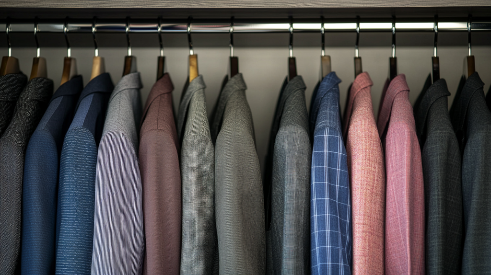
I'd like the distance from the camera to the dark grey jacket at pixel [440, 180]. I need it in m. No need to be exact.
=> Approx. 1.5 meters
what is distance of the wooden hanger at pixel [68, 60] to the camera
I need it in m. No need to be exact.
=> Approx. 1.8 meters
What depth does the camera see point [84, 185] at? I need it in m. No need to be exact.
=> Approx. 1.5 meters
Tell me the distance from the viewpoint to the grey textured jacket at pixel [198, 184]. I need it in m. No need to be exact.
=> Approx. 1.6 meters
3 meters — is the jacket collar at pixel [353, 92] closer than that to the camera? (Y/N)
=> Y
